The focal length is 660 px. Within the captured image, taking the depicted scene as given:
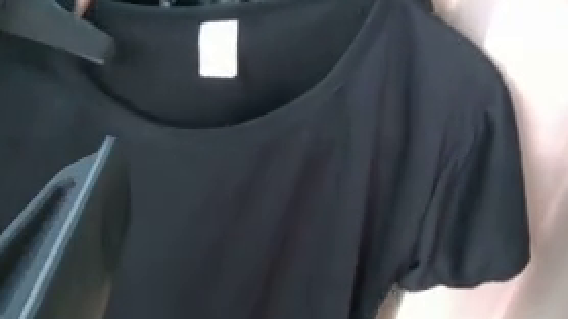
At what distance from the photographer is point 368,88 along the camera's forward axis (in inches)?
21.04

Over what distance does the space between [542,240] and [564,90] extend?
144 mm

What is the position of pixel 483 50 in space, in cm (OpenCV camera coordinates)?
(17.4, -9.4, 56.4)

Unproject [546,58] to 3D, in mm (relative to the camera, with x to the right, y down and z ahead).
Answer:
(212, -81, 520)

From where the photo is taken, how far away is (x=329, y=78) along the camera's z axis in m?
0.519

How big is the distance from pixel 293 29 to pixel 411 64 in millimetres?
110

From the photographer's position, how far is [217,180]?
50.4 cm

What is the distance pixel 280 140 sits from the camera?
51.3 centimetres

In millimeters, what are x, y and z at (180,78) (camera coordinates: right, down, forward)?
(-71, -56, 476)

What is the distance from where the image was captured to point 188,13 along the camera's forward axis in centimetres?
45.1

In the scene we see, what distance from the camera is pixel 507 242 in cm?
57.9

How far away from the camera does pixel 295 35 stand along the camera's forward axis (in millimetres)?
492

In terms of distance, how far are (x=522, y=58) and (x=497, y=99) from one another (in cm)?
4.0

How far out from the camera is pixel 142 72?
466 mm

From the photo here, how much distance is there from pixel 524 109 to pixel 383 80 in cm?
13.0

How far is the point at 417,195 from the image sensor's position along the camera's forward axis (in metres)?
0.596
